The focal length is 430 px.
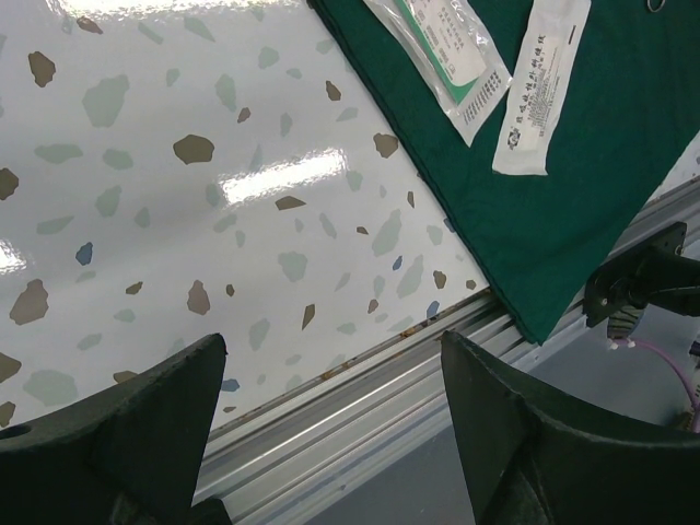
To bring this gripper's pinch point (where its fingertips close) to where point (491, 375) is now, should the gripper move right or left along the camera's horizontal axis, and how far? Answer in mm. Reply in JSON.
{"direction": "right", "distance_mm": 40}

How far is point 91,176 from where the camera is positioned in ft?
0.619

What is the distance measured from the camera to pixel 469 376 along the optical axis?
4.50 inches

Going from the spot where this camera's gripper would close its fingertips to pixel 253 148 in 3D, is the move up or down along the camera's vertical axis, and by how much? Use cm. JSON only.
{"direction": "up", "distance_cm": 8.6}

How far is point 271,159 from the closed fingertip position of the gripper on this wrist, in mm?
123

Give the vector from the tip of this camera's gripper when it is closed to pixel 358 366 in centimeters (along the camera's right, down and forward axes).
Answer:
(0.9, 5.1, 17.3)

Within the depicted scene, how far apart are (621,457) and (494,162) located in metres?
0.295

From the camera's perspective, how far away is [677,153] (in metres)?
0.475

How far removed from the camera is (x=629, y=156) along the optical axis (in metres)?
0.422

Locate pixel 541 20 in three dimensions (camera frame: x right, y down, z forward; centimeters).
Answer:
(12.9, -17.1, 29.4)

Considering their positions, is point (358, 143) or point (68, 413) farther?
point (358, 143)

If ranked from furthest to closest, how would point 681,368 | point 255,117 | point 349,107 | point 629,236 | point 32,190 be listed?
1. point 681,368
2. point 629,236
3. point 349,107
4. point 255,117
5. point 32,190

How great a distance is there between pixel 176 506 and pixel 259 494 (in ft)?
0.751

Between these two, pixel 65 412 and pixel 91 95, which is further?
pixel 91 95

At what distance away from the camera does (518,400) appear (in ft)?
0.281

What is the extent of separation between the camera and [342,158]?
25.4 cm

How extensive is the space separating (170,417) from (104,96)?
15.0cm

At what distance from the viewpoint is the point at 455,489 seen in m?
0.453

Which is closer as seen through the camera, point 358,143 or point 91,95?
point 91,95

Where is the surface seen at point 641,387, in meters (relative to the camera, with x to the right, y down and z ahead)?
(0.449, 0.192, 0.666)

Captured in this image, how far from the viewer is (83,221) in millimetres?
193

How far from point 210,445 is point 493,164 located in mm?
279

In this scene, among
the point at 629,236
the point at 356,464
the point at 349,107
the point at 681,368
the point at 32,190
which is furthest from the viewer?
the point at 681,368

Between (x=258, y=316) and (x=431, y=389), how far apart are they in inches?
7.37

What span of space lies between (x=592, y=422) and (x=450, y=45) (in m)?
0.248

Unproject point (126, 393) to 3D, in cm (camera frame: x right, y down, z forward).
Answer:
(-5.0, 2.8, 9.2)

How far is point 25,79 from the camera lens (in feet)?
0.546
